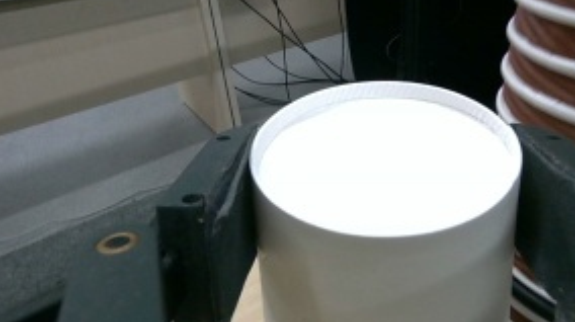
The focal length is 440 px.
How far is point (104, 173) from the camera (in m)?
1.635
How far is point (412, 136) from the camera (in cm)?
9.5
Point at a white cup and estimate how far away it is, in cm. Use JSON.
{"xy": [385, 215], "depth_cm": 7.5}
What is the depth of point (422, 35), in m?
1.325
